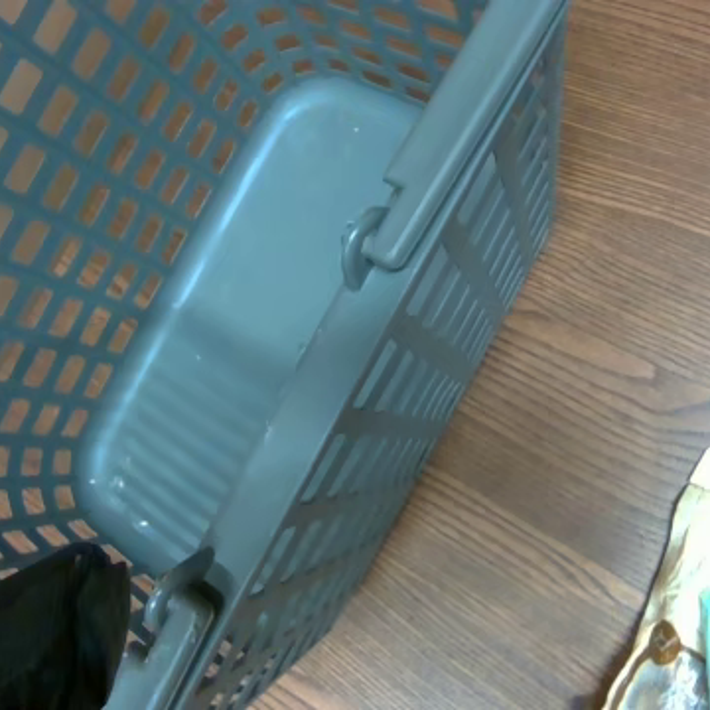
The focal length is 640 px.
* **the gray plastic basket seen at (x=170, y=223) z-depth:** 44 cm
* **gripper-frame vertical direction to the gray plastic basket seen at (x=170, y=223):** down
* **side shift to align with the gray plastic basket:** left: 18 cm
